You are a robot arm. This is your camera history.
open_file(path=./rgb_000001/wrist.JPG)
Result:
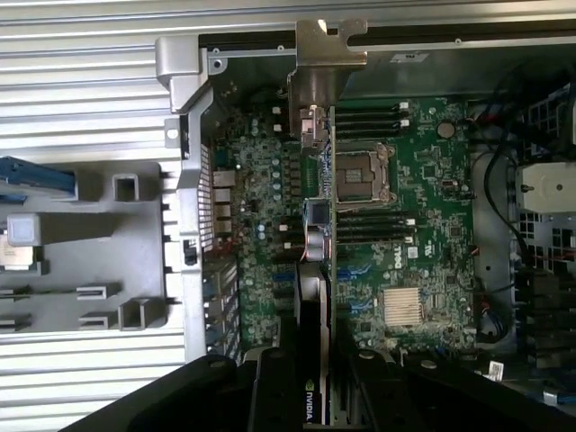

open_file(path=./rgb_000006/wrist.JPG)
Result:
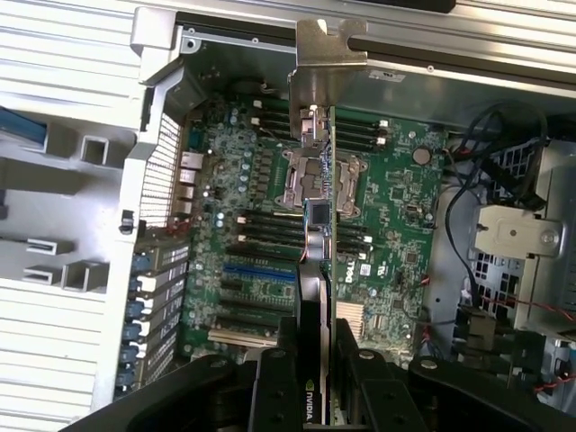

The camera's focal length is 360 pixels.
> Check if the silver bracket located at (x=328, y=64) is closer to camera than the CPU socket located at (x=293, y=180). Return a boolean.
True
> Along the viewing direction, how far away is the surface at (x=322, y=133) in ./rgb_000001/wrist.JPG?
179 millimetres
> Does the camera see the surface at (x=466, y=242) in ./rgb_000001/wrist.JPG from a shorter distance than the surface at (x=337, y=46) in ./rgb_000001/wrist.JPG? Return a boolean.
False
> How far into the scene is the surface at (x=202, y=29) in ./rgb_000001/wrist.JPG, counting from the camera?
437 millimetres
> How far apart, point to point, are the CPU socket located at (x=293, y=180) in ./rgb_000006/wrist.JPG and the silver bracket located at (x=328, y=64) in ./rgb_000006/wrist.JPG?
281 millimetres
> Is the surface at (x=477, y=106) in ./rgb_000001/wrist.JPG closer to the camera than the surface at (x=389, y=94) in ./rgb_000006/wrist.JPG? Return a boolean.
False
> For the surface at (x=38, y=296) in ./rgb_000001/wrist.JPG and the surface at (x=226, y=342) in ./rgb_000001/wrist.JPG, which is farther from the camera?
The surface at (x=38, y=296) in ./rgb_000001/wrist.JPG
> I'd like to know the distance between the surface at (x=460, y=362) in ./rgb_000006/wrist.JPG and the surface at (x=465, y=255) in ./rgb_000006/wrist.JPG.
133 millimetres
